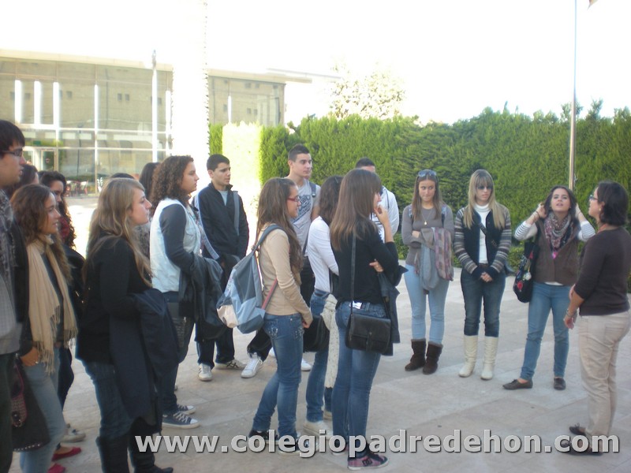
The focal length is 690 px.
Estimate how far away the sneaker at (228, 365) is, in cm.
577.6
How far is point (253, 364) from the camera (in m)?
5.502
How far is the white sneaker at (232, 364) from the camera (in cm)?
577.6
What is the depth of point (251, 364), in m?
5.502
